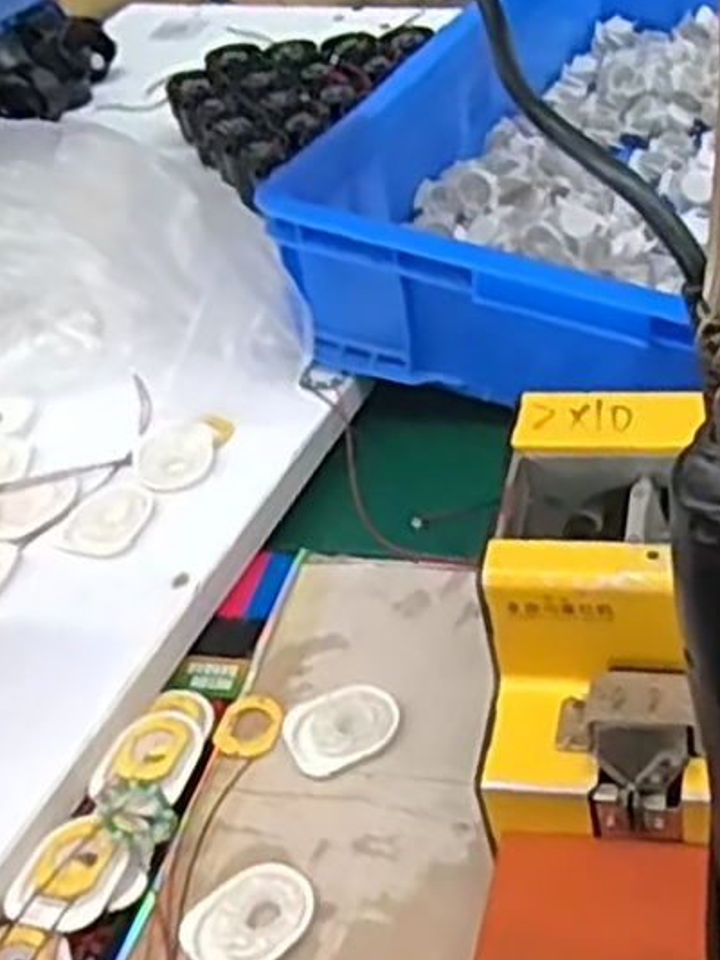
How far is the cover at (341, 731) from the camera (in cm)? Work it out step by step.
Edge pixels: (288, 753), (398, 703)
True span ≈ 6.2 cm
Span in the image = sqrt((398 - 288)^2 + (753 - 703)^2) = 121 px
Focal length ≈ 1210 px
Depth = focal length * true span / span in the image = 1210 * 6.2 / 121 = 62.0 cm
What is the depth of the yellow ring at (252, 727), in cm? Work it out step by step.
Edge pixels: (214, 729), (280, 729)
True span ≈ 3.5 cm
Span in the image = 280 - 214 = 66 px
Depth = focal length * true span / span in the image = 1210 * 3.5 / 66 = 64.2 cm
